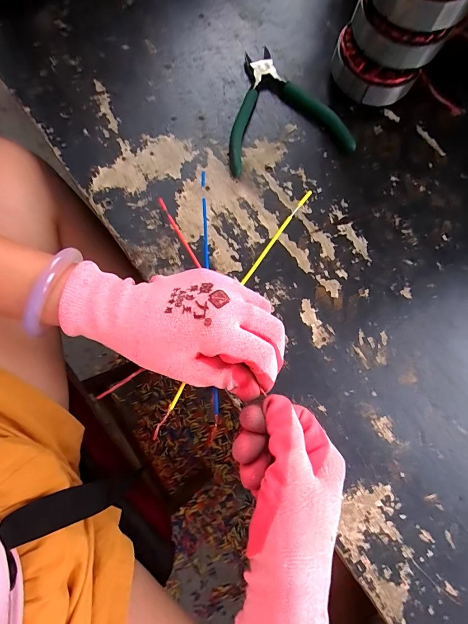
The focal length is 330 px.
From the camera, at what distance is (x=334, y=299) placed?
318 millimetres

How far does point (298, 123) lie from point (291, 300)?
198 millimetres

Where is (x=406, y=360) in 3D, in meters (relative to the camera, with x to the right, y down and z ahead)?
(0.158, 0.045, 0.305)

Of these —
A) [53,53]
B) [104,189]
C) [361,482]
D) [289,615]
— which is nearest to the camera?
[289,615]

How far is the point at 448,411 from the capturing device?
295 mm

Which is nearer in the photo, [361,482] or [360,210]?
[361,482]

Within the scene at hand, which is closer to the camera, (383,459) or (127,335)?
(127,335)

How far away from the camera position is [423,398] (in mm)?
297

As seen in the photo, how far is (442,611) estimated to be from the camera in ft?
0.824

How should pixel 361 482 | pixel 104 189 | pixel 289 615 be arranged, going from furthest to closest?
pixel 104 189 → pixel 361 482 → pixel 289 615

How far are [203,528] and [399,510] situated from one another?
62.8 centimetres

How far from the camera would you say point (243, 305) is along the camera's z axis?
224 mm

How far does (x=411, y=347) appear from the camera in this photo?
30.8 centimetres

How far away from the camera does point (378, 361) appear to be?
0.304 metres

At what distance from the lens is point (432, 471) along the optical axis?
279mm

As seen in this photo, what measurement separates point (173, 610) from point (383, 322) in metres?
0.366

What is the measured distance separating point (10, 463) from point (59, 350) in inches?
5.47

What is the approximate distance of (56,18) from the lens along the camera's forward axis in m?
0.381

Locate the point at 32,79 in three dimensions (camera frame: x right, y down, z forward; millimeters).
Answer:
(-209, -240, 358)

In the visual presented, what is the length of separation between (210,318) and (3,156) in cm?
30.6

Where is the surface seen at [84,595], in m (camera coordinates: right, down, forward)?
(-0.142, 0.269, 0.296)

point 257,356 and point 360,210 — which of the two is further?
point 360,210

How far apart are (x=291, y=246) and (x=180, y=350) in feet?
0.563
